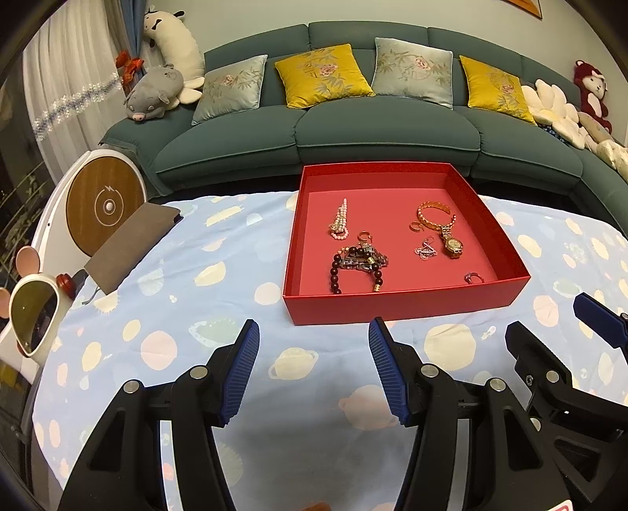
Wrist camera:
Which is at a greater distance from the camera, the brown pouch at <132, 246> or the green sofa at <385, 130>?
The green sofa
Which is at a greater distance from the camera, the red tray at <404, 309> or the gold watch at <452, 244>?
The gold watch
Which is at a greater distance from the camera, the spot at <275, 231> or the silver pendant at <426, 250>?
The spot at <275, 231>
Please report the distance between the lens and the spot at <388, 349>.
Approx. 8.9 centimetres
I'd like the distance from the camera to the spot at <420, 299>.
Approx. 19.2 centimetres
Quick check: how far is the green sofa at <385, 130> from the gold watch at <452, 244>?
Approx. 65.4 centimetres
